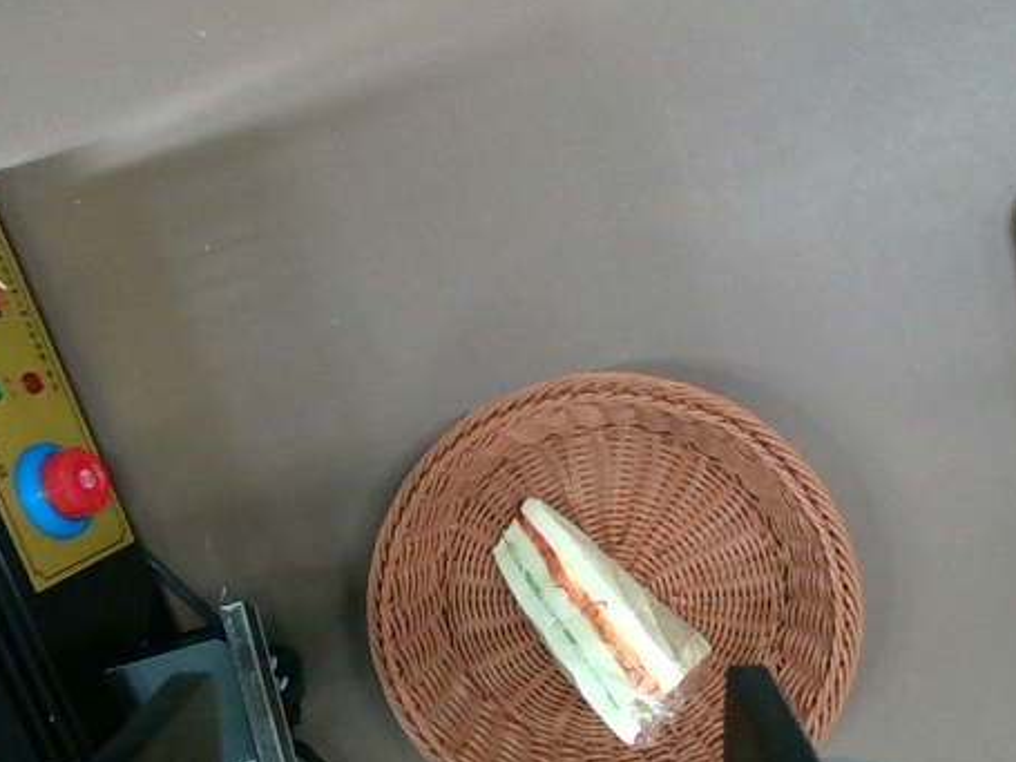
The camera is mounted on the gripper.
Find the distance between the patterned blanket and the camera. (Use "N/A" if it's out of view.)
N/A
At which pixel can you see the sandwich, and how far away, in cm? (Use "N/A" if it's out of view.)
(599, 617), 47.9cm
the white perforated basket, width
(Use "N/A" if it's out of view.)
N/A
